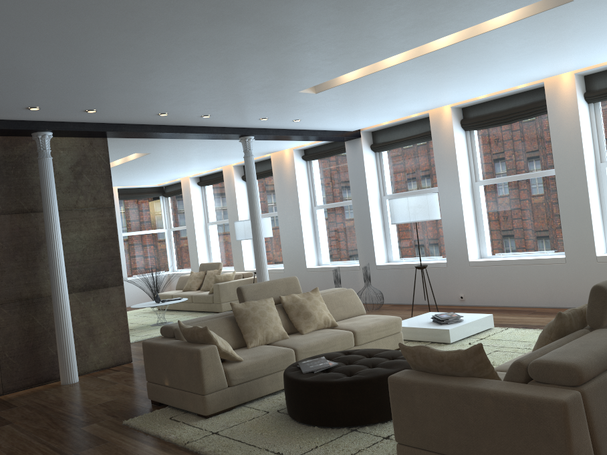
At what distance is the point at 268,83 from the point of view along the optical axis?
6149mm

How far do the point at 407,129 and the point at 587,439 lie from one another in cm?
761

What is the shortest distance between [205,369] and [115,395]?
1734mm

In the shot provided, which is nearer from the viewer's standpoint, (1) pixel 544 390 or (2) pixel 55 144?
(1) pixel 544 390

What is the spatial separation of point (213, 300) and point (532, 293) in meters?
5.89

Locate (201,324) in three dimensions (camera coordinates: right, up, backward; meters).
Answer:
(-0.95, -0.91, -5.55)

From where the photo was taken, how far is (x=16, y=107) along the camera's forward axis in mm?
5955

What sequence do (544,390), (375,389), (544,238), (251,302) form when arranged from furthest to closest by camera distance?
1. (544,238)
2. (251,302)
3. (375,389)
4. (544,390)

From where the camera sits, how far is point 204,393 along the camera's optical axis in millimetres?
4778

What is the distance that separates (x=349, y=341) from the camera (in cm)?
589

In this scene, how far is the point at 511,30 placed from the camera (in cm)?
528

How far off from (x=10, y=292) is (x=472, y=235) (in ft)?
20.7

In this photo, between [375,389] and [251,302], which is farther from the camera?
[251,302]

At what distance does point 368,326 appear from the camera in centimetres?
614

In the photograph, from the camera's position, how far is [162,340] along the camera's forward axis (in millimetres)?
5412

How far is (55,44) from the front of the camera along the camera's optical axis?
430cm

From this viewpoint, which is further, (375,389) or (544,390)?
(375,389)

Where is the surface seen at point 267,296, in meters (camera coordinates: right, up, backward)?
(-0.38, -0.72, -6.15)

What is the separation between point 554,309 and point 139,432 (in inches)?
221

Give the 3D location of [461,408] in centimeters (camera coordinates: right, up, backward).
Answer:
(78, -90, -295)

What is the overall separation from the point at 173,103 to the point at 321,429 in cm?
397

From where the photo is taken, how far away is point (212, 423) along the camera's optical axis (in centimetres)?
463

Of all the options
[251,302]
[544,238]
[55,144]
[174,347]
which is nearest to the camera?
[174,347]
